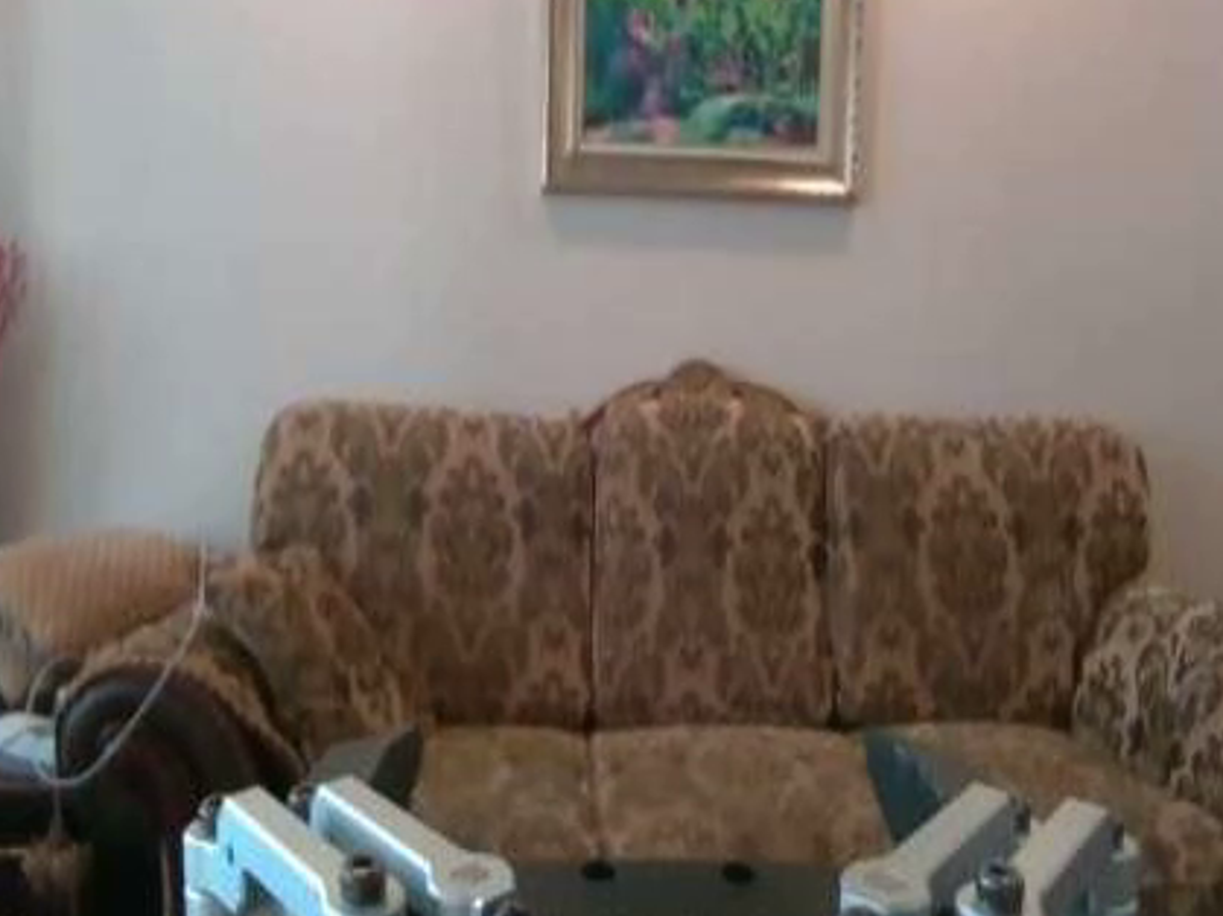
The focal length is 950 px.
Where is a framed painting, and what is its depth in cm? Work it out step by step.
Location: (704, 13)
Edges: (550, 16), (862, 21)
Apparent size = sqrt((862 - 550)**2 + (21 - 16)**2) = 312 px
Actual size ~ 77.5 cm
Distance from the camera = focal length * actual size / apparent size = 950 * 77.5 / 312 = 236.0 cm
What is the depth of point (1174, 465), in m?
2.432
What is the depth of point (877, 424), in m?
2.149
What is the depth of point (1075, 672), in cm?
205.2
